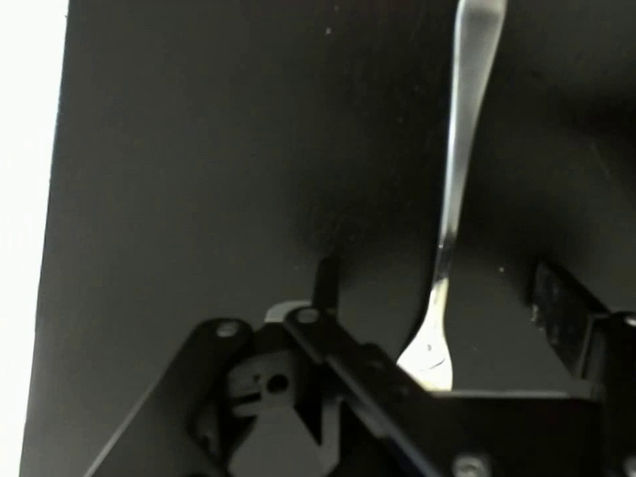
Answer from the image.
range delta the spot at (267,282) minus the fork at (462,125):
2.5 cm
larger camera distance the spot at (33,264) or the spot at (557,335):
the spot at (33,264)
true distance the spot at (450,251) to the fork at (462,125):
4.2 cm
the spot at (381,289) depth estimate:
17.1 cm
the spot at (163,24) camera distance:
15.5 cm
